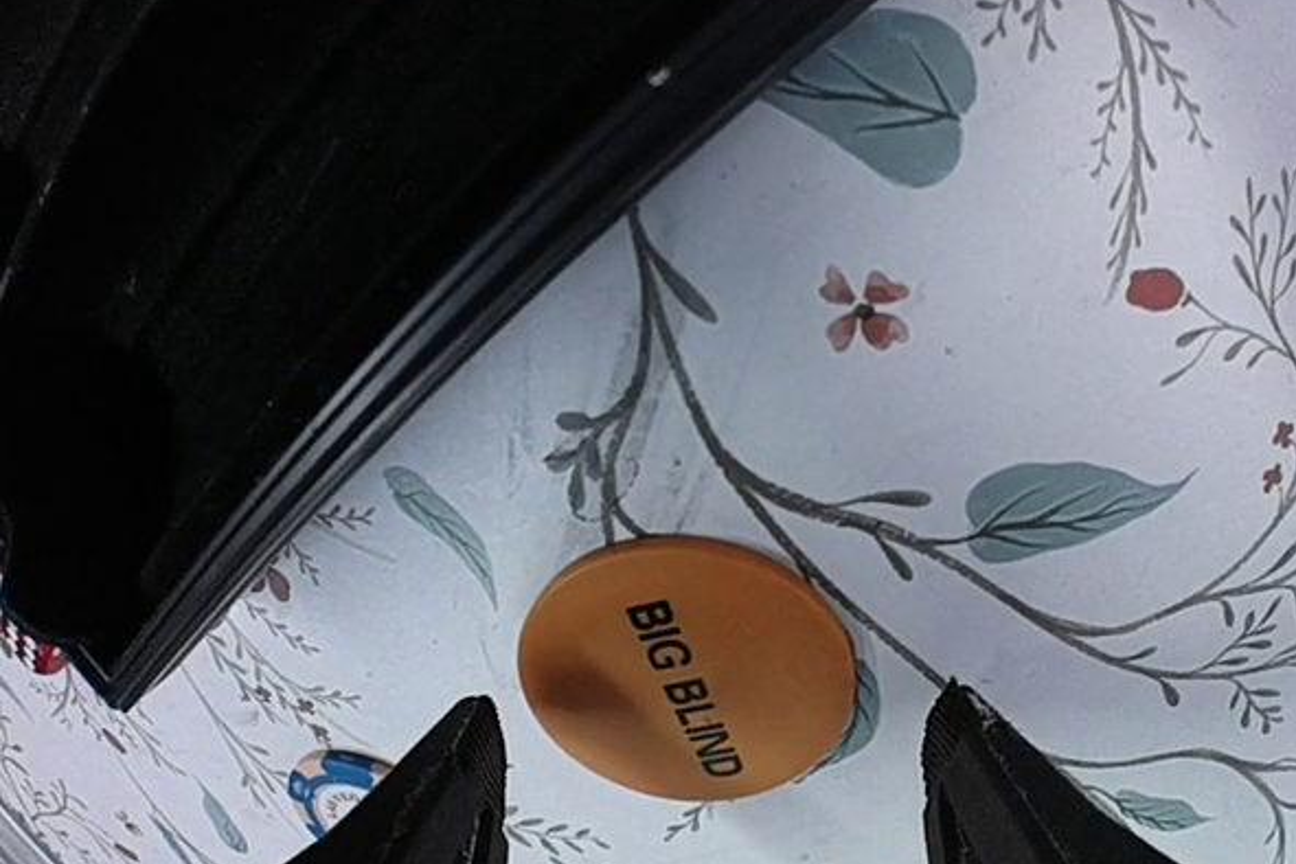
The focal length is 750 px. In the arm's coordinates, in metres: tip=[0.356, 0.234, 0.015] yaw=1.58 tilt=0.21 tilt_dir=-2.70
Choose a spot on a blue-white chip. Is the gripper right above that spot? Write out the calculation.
Blue-white chip: pixel (330, 781)
Where the gripper would land: (718, 708)
Error right in the picture ≈ -0.074 m
Error up in the picture ≈ -0.031 m
Picture right, in the arm's axes = (cos(yaw), sin(yaw)) = (cos(1.58), sin(1.58)) = (-0.009, 1.000)
Picture up, in the arm's axes = (-sin(yaw), cos(yaw)) = (-1.000, -0.009)
Move = error right × picture right + error up × picture up = -0.074 × (-0.009, 1.000) + (-0.031) × (-1.000, -0.009) = (0.032, -0.074) m
New position = tip + move = (0.356, 0.234) + (0.032, -0.074) = (0.388, 0.160) m
Distance to move = √(0.032² + (-0.074)²) = 0.081 m
Lined up (within 0.02 m)? 0.081 ≥ 0.02, so no
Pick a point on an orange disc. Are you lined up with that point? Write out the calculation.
Orange disc: pixel (685, 663)
Where the gripper would land: (718, 708)
Error right in the picture ≈ -0.004 m
Error up in the picture ≈ 0.009 m
Picture right, in the arm's axes = (cos(yaw), sin(yaw)) = (cos(1.58), sin(1.58)) = (-0.009, 1.000)
Picture up, in the arm's axes = (-sin(yaw), cos(yaw)) = (-1.000, -0.009)
Move = error right × picture right + error up × picture up = -0.004 × (-0.009, 1.000) + 0.009 × (-1.000, -0.009) = (-0.009, -0.004) m
New position = tip + move = (0.356, 0.234) + (-0.009, -0.004) = (0.347, 0.230) m
Distance to move = √((-0.009)² + (-0.004)²) = 0.010 m
Lined up (within 0.02 m)? 0.010 < 0.02, so yes
